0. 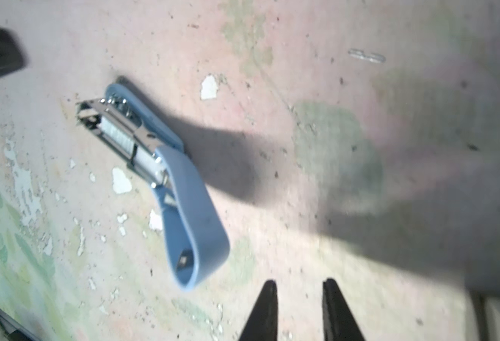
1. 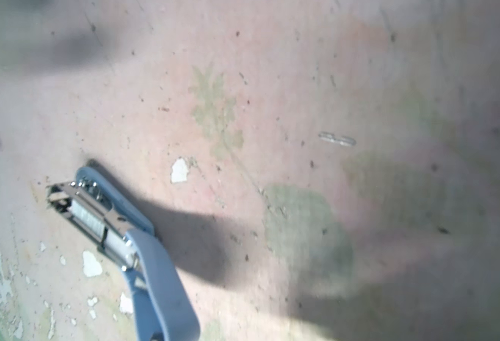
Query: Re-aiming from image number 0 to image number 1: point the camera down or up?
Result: Up.
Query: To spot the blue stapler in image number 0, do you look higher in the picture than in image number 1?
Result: Yes.
